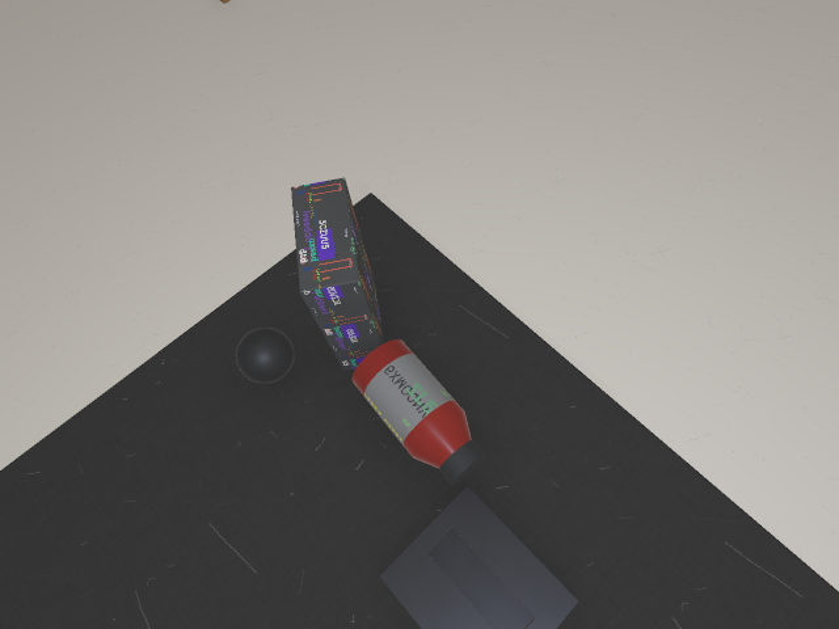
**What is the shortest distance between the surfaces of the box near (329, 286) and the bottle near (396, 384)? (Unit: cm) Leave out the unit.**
0.4

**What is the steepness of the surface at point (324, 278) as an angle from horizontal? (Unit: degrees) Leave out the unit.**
1

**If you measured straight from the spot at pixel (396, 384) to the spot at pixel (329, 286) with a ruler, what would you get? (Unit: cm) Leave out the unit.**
9.2

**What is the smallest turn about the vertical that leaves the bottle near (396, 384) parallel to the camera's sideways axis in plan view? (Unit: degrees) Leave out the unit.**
51

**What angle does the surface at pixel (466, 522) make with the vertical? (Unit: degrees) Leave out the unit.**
90

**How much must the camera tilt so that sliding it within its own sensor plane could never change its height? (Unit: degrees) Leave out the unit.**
27

